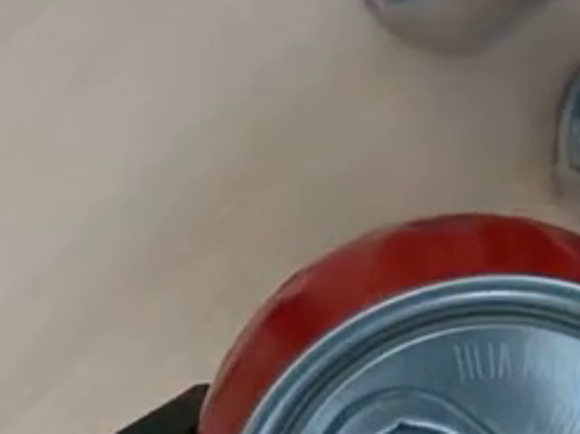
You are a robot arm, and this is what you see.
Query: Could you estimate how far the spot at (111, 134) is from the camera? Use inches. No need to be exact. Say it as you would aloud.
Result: eight inches
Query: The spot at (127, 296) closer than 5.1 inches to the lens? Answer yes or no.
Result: no
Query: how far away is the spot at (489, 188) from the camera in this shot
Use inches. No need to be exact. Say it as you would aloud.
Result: eight inches
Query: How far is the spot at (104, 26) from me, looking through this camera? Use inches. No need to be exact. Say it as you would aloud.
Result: eight inches
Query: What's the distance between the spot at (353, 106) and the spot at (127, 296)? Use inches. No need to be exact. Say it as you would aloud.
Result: three inches
